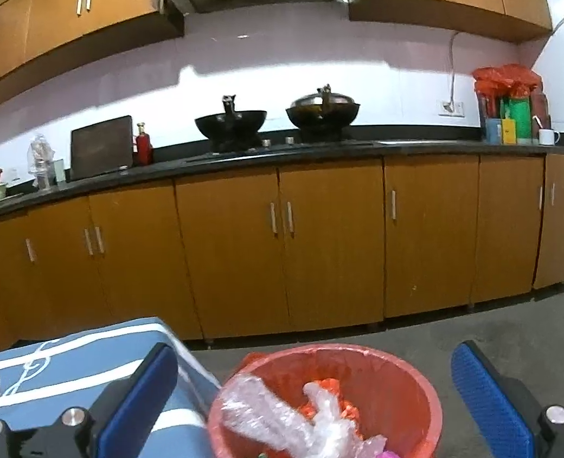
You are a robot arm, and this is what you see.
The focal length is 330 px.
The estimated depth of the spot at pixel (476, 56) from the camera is 153 centimeters.
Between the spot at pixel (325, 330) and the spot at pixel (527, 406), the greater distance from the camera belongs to the spot at pixel (325, 330).
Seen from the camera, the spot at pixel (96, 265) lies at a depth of 122 centimeters.
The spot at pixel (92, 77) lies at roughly 157 centimeters from the camera.
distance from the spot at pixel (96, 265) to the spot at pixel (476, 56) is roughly 224 centimeters
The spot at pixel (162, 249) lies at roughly 121 centimeters from the camera.
